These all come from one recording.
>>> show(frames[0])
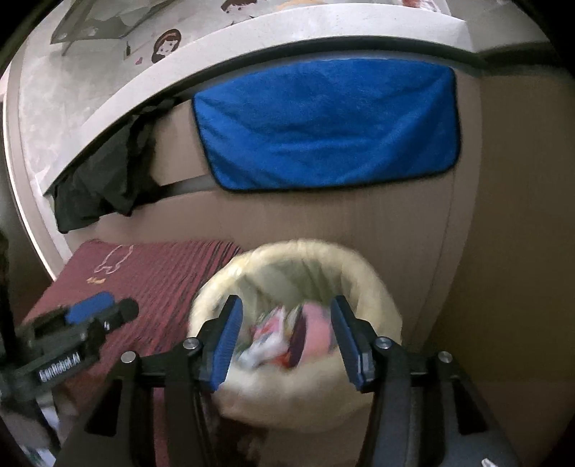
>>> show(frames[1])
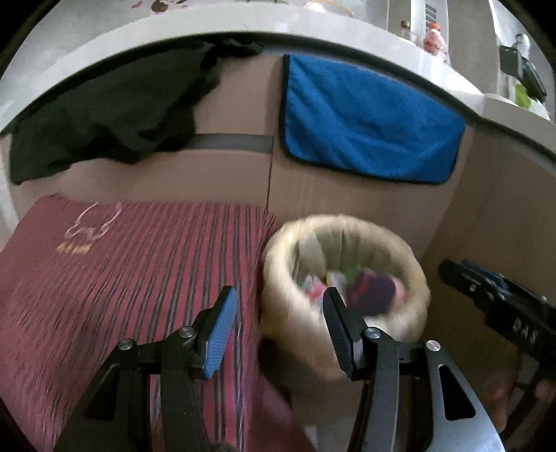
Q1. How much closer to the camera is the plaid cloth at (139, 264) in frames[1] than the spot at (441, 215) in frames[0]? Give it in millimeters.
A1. 46 millimetres.

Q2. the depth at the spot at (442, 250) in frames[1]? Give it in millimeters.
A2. About 404 millimetres.

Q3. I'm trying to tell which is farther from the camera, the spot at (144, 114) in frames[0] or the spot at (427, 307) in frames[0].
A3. The spot at (427, 307) in frames[0].

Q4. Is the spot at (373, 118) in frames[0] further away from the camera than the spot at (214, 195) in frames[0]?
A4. No.

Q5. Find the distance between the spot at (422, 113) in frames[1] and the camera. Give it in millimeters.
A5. About 257 millimetres.

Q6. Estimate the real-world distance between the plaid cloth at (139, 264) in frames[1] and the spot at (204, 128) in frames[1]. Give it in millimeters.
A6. About 218 millimetres.

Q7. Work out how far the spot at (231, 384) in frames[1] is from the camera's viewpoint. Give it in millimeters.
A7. About 140 millimetres.

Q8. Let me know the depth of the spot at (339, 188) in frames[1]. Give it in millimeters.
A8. About 354 millimetres.

